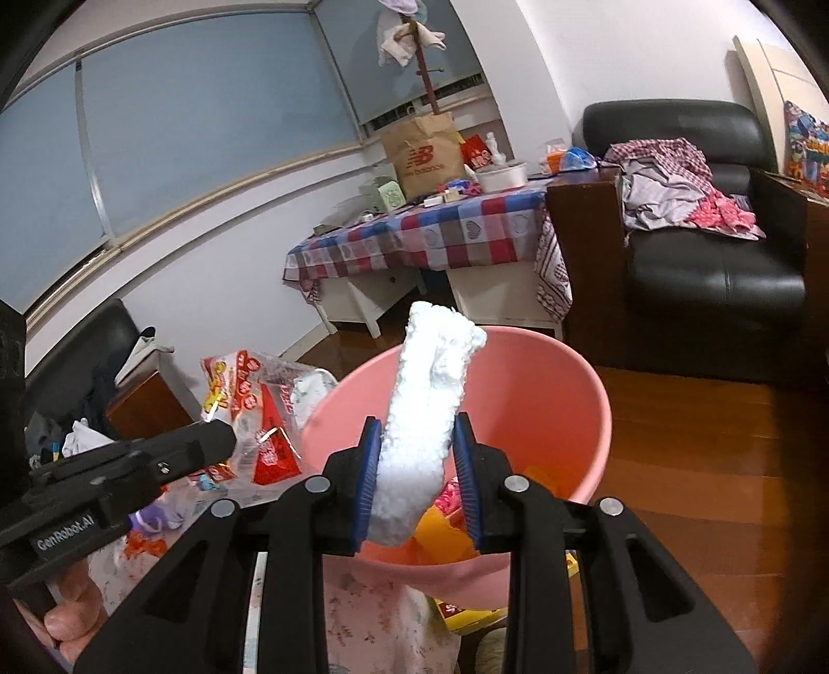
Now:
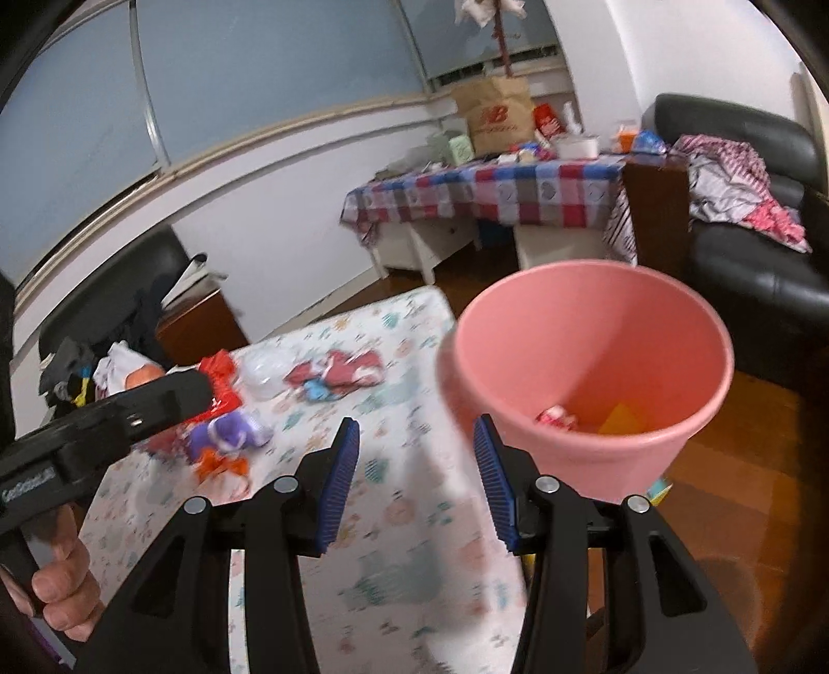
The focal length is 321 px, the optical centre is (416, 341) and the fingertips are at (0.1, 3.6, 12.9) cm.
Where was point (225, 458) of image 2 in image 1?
[145, 540]
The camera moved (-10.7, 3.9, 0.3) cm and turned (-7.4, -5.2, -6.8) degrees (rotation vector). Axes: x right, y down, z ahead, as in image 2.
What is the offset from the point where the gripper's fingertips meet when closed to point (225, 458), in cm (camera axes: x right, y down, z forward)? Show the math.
Match in image 1: (145, 540)
Lens distortion: too large to triangulate
Depth by eye ≈ 24.1 cm
Right of the camera ≈ -17.4 cm
Down from the camera ≈ 10.6 cm
From the fingertips = (right, down, depth) - fingertips = (-17.4, 10.6, 24.1) - (0.1, 3.6, 12.9) = (-17.5, 7.0, 11.2) cm
Between the fingers? no
